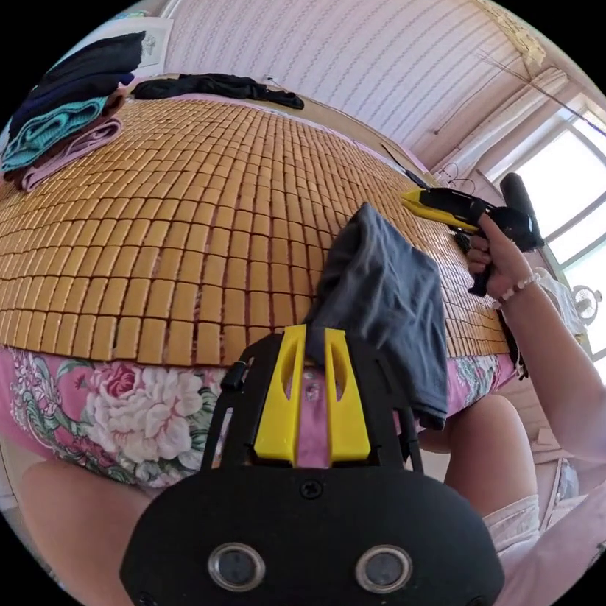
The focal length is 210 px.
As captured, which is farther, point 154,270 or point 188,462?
point 154,270

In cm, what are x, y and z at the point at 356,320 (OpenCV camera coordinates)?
(6.1, 2.0, 23.4)

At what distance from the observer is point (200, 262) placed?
0.718 feet

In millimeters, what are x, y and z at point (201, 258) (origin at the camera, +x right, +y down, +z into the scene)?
(-116, -52, 222)

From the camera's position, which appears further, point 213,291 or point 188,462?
point 213,291

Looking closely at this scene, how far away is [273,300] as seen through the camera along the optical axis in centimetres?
23.4

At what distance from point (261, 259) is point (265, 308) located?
68 mm

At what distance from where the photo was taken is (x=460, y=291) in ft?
1.602

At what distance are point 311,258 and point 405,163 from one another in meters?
1.346

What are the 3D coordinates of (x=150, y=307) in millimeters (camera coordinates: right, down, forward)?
(-148, 0, 171)

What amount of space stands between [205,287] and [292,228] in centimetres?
15.9

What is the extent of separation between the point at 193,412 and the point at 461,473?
19.16 inches

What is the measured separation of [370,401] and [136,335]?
0.198 m

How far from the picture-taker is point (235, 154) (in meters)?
0.359

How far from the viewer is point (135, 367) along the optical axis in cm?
14.5

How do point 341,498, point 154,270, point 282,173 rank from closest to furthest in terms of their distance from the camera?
point 341,498
point 154,270
point 282,173

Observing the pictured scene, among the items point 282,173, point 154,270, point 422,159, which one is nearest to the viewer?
point 154,270

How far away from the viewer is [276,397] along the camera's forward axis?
7.5cm

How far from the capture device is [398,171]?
2.839 feet

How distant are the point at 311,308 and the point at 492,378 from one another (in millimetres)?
568

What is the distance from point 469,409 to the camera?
0.352m

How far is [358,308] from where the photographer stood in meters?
0.241

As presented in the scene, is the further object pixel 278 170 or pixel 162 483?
pixel 278 170
